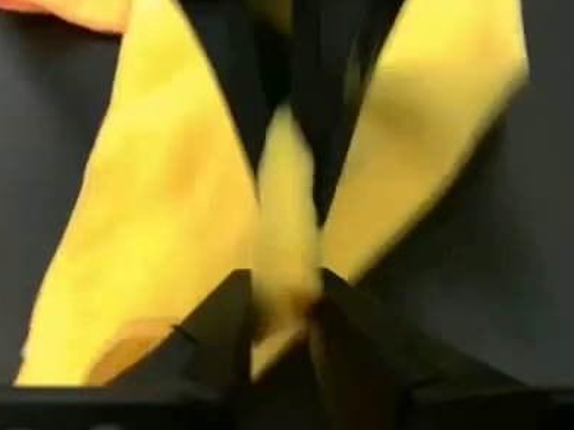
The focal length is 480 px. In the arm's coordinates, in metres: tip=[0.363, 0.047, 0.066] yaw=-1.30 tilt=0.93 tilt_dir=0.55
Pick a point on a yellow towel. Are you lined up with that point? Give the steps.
Yellow towel: pixel (169, 226)
Where the gripper would land, going straight down: (279, 287)
Gap right in the image: about -0.062 m
Gap up in the image: about 0.056 m
Image right, in the arm's axes = (cos(yaw), sin(yaw)) = (cos(-1.30), sin(-1.30)) = (0.267, -0.964)
Image up, in the arm's axes = (-sin(yaw), cos(yaw)) = (0.964, 0.267)
Move = gap right * image right + gap up * image up = -0.062 * (0.267, -0.964) + 0.056 * (0.964, 0.267) = (0.037, 0.075) m
Target = tip + move = (0.363, 0.047) + (0.037, 0.075) = (0.400, 0.122) m
Length of the move = sqrt(0.037^2 + 0.075^2) = 0.084 m
Lined up (within 0.02 m)? 0.084 >= 0.02, so no
